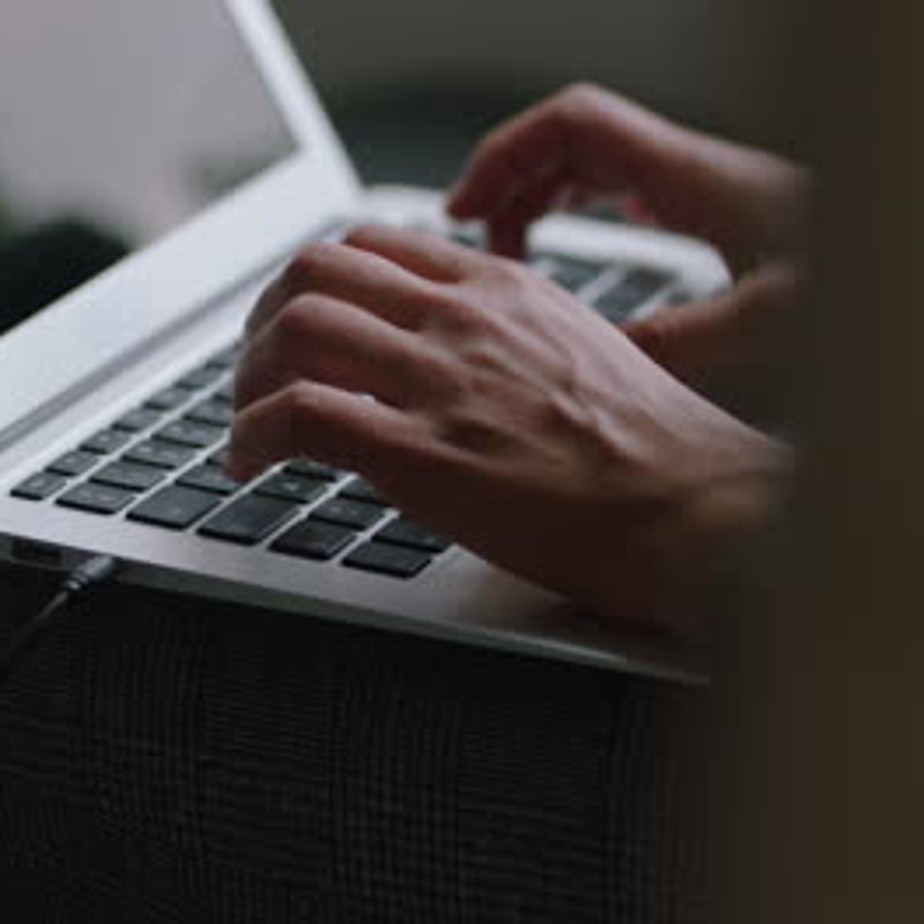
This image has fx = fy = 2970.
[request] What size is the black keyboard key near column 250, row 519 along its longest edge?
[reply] 1.1 in
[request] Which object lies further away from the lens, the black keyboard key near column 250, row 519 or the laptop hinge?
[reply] the laptop hinge
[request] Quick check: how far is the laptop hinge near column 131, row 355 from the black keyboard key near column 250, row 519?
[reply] 6.3 in
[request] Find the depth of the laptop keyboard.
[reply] 33.0 in
